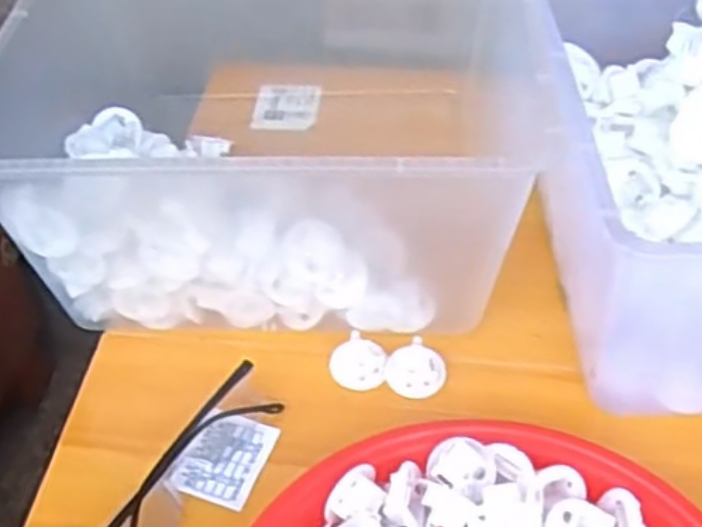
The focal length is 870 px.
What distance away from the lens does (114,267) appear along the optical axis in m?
0.473

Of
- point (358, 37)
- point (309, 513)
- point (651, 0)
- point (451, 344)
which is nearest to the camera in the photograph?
point (309, 513)

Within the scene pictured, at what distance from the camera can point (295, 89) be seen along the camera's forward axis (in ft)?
2.262

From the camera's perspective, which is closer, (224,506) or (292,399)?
(224,506)

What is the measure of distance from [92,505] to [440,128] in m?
0.361

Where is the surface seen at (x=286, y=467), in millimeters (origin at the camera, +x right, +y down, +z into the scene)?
(-34, 106, 451)

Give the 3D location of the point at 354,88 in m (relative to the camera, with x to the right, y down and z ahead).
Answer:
(0.002, -0.136, 0.688)

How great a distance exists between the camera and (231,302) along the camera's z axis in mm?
492

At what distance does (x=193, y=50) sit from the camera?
0.752 meters

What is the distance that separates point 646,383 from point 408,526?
0.154 metres

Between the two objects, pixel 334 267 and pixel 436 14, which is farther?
pixel 436 14

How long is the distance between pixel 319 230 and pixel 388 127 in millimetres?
206

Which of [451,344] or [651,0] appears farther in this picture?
[651,0]

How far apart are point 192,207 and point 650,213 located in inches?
10.19

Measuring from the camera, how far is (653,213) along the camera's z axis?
507 millimetres

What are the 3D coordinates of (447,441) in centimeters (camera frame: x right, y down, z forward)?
(4.7, 8.7, 42.4)

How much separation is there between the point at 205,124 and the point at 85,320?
0.682 ft

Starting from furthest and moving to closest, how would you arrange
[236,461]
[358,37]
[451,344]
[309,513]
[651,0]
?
[358,37]
[651,0]
[451,344]
[236,461]
[309,513]

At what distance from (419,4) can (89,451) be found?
0.450 m

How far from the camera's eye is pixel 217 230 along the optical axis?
0.454 meters

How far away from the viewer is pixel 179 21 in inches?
28.69

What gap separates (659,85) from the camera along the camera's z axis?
1.826 feet

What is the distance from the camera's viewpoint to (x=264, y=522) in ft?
1.303
